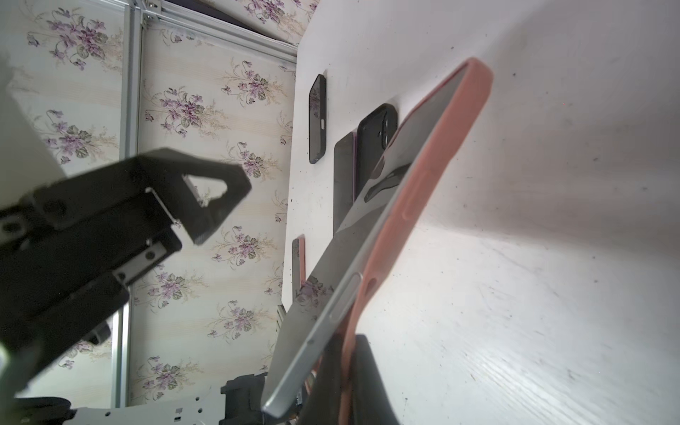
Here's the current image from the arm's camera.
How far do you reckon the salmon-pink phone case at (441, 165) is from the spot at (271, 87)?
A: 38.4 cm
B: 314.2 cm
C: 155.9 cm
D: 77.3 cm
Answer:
D: 77.3 cm
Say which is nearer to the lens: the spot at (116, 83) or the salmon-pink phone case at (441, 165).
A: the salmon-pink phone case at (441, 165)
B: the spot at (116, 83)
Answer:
A: the salmon-pink phone case at (441, 165)
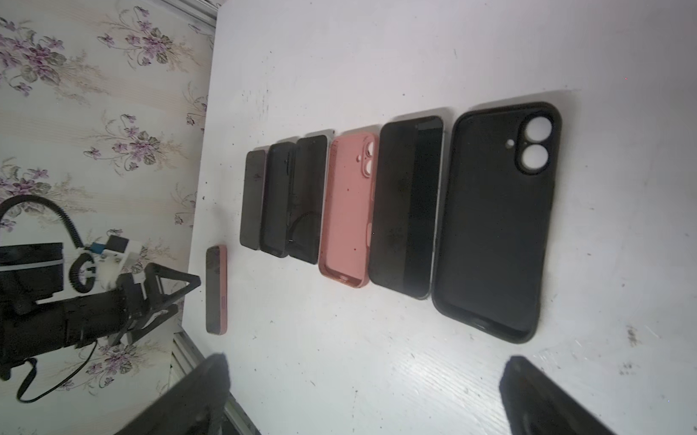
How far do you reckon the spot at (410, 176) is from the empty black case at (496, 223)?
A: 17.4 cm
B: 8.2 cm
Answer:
B: 8.2 cm
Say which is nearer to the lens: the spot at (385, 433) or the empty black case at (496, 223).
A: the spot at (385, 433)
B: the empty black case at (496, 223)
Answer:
B: the empty black case at (496, 223)
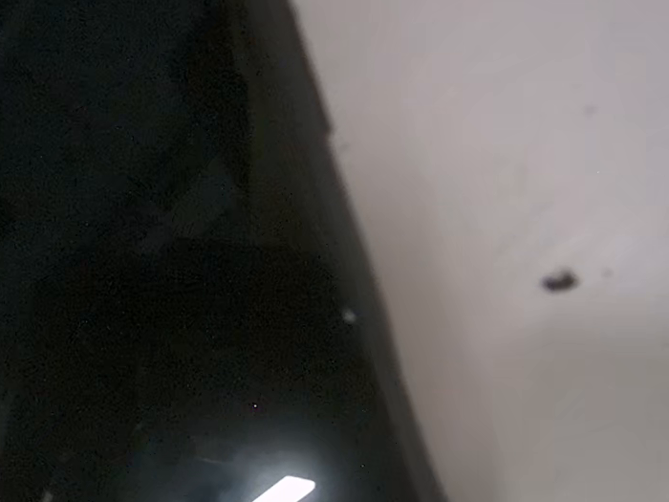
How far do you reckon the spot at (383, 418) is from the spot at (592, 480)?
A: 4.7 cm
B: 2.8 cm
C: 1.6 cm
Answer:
B: 2.8 cm
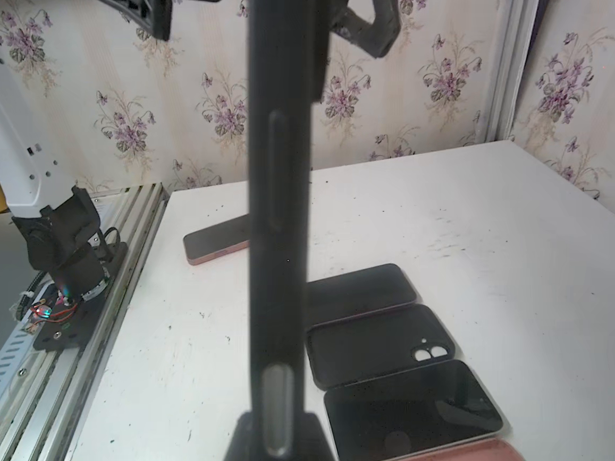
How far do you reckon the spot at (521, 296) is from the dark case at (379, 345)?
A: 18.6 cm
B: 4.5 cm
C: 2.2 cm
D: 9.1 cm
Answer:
A: 18.6 cm
